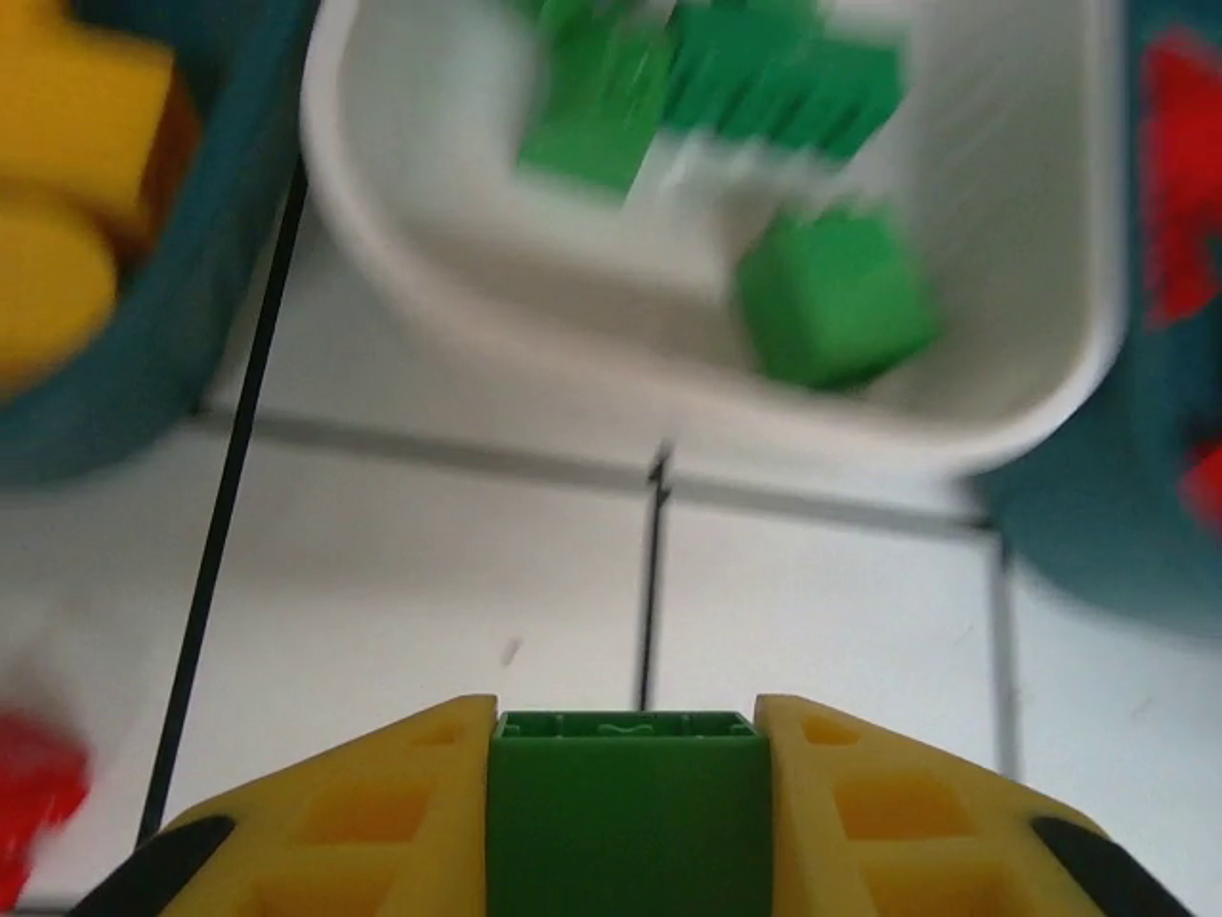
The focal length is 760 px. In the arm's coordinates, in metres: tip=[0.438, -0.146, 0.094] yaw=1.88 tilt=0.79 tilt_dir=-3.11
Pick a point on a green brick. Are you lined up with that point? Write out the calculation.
Green brick: pixel (627, 831)
Where the gripper would land if it went straight down: (618, 738)
Gap right in the image ≈ -0.006 m
Gap up in the image ≈ -0.006 m
Image right, in the arm's axes = (cos(yaw), sin(yaw)) = (cos(1.88), sin(1.88)) = (-0.304, 0.953)
Image up, in the arm's axes = (-sin(yaw), cos(yaw)) = (-0.953, -0.304)
Move = gap right * image right + gap up * image up = -0.006 * (-0.304, 0.953) + (-0.006) * (-0.953, -0.304) = (0.008, -0.004) m
New position = tip + move = (0.438, -0.146) + (0.008, -0.004) = (0.446, -0.150) m
Distance to move = sqrt(0.008^2 + (-0.004)^2) = 0.009 m
Lined up (within 0.02 m)? 0.009 < 0.02, so yes
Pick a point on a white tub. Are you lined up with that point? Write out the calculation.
White tub: pixel (596, 277)
Where the gripper would land if it went straight down: (618, 738)
Gap right in the image ≈ 0.016 m (as if seen from straight overhead; perspective puts the point's pixel left of the landing spot)
Gap up in the image ≈ 0.109 m
Image right, in the arm's axes = (cos(yaw), sin(yaw)) = (cos(1.88), sin(1.88)) = (-0.304, 0.953)
Image up, in the arm's axes = (-sin(yaw), cos(yaw)) = (-0.953, -0.304)
Move = gap right * image right + gap up * image up = 0.016 * (-0.304, 0.953) + 0.109 * (-0.953, -0.304) = (-0.109, -0.018) m
New position = tip + move = (0.438, -0.146) + (-0.109, -0.018) = (0.329, -0.164) m
Distance to move = sqrt((-0.109)^2 + (-0.018)^2) = 0.110 m
Lined up (within 0.02 m)? 0.110 >= 0.02, so no
